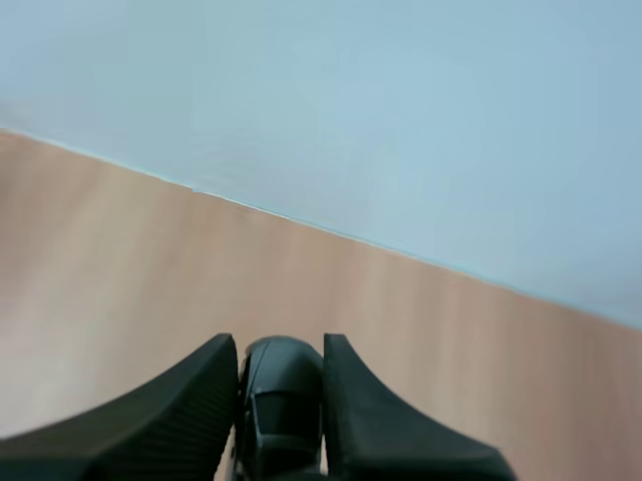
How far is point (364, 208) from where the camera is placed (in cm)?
33.2

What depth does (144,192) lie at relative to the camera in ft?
1.21

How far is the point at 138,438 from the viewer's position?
0.06 metres

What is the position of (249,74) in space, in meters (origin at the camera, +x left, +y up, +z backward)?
(0.045, 0.103, -0.235)

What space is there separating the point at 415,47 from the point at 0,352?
35.6 centimetres

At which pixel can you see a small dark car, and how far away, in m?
(279, 405), 0.101 m

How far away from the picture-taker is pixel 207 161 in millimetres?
332

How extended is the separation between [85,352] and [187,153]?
0.18 meters

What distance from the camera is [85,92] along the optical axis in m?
0.29

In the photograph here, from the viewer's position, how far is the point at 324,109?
0.800ft

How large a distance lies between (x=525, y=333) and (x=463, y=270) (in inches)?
3.33

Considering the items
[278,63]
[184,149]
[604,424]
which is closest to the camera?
[278,63]

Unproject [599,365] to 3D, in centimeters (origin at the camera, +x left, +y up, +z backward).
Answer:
(-26.9, -11.8, -37.5)

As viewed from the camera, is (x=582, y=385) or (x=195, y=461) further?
(x=582, y=385)

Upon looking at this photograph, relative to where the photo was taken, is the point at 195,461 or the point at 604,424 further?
the point at 604,424

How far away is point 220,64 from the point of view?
234 mm

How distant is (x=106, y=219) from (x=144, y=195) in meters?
0.04

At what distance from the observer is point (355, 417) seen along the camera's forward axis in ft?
0.22
